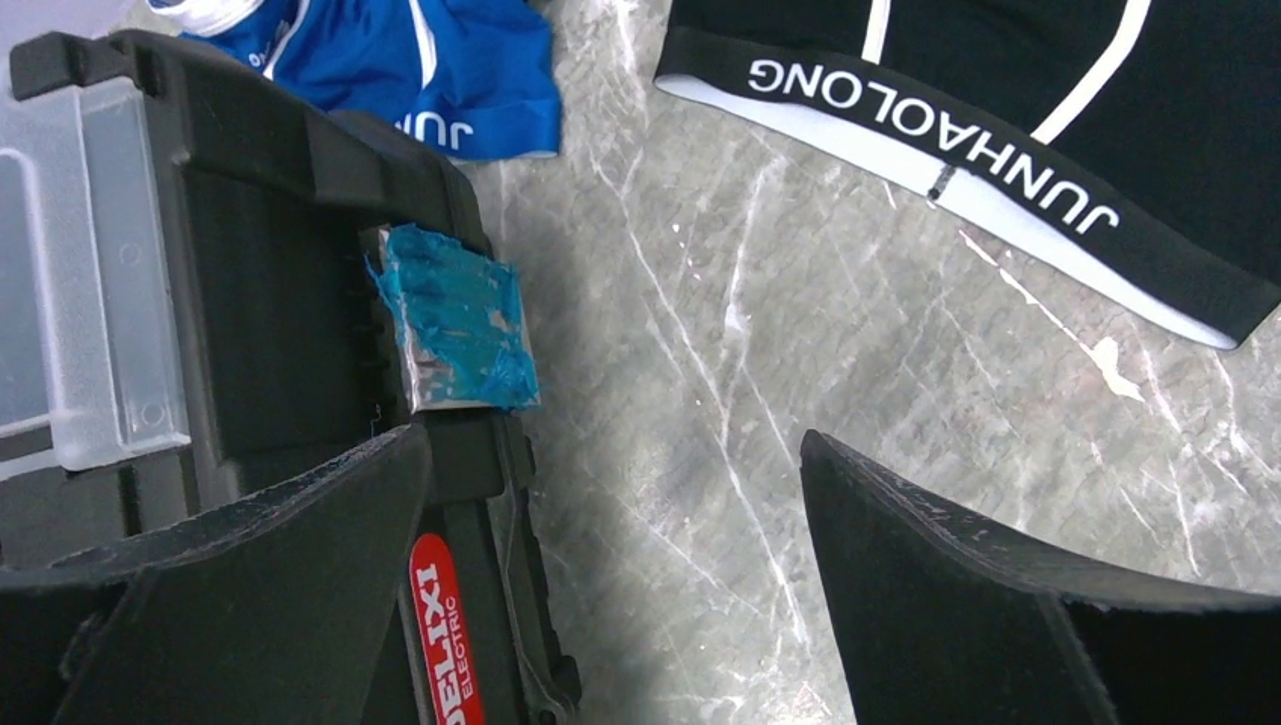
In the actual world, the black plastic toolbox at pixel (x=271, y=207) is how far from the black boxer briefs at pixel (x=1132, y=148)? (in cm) 36.9
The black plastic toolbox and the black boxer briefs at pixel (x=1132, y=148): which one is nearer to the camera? black plastic toolbox
